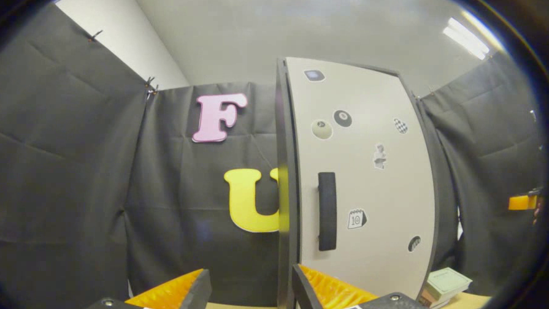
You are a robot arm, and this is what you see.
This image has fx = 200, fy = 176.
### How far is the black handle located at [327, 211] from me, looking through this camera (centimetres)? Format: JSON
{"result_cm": 31.1}

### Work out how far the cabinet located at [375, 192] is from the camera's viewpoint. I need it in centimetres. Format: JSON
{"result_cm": 33.7}

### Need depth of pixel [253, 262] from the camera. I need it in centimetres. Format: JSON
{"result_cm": 74.2}

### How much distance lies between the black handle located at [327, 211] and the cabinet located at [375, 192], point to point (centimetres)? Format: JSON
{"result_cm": 11.2}

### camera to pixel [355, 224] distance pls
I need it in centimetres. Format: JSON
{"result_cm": 31.6}

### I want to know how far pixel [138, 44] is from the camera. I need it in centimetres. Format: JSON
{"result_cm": 128.9}

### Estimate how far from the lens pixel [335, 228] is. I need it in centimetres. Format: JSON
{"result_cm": 30.1}

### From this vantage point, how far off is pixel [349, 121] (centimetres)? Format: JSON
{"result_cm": 39.3}

